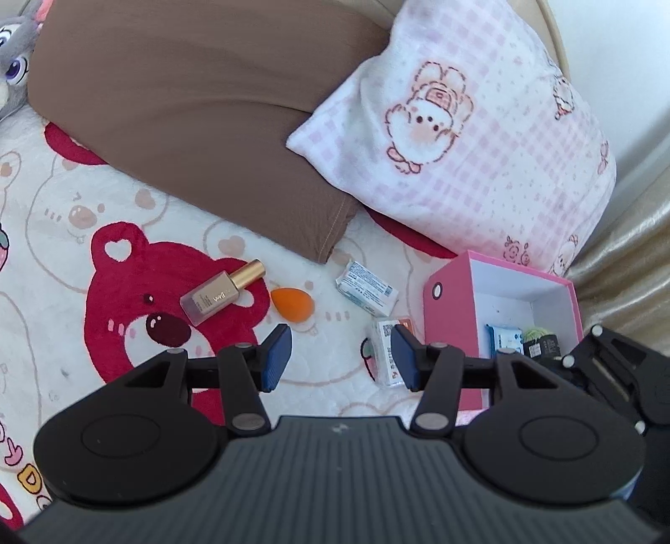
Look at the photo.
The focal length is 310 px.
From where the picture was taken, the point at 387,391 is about 14.7 in away.
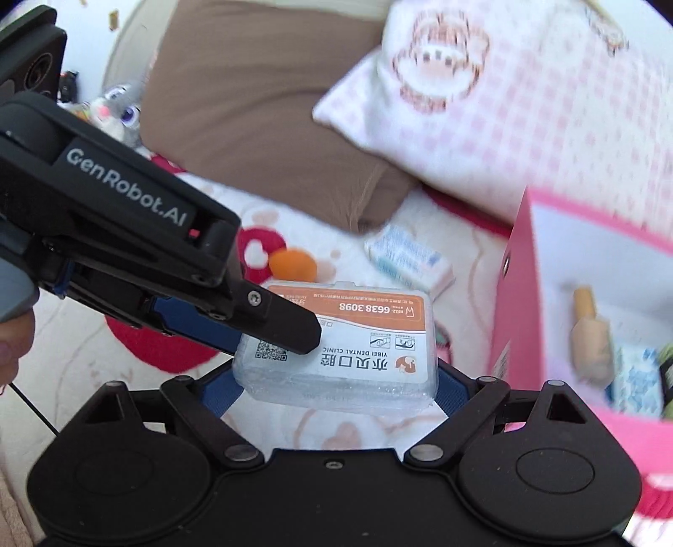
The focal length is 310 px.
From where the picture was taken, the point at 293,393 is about 4.6 in away.
